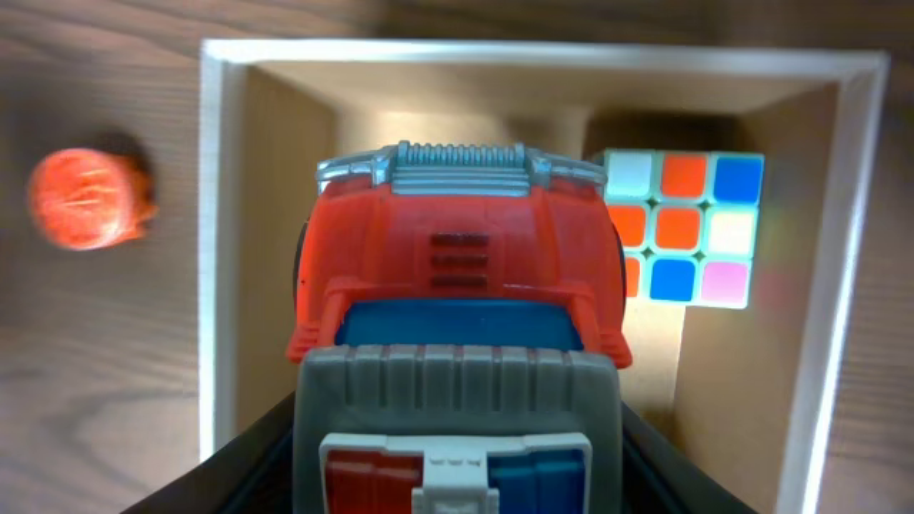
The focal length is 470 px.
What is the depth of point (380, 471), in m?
0.07
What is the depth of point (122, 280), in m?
0.26
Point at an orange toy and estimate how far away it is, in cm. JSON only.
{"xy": [90, 206], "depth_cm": 23.3}
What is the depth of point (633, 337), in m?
0.23
